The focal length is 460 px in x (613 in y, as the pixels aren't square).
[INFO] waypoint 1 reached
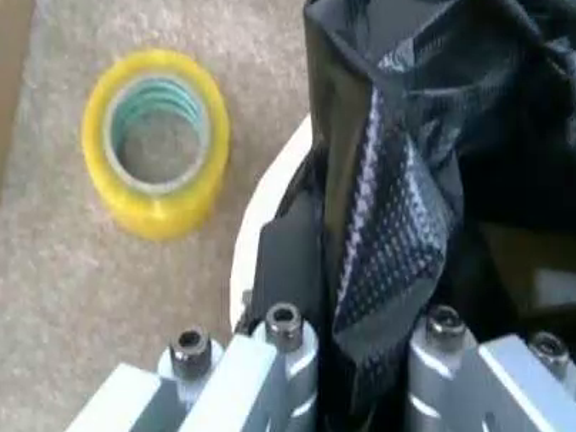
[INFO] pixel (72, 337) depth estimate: 37 cm
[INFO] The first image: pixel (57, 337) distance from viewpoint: 37 cm
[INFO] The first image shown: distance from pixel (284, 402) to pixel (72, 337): 33 cm
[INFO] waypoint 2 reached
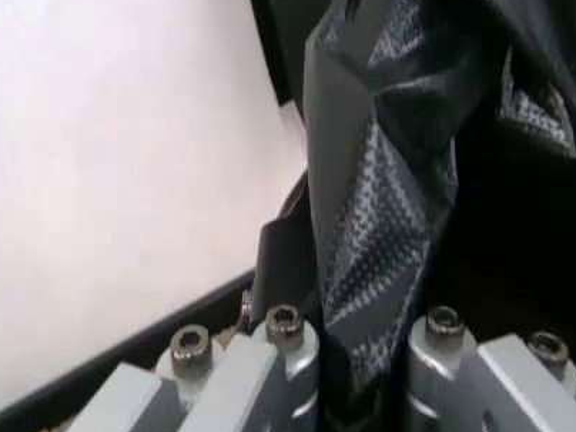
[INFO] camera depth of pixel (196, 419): 7 cm
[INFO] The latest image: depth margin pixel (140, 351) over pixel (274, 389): 50 cm
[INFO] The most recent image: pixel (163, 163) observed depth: 49 cm
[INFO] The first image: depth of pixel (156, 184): 41 cm
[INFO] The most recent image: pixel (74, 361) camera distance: 57 cm
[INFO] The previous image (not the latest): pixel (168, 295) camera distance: 39 cm
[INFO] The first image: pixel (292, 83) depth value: 47 cm
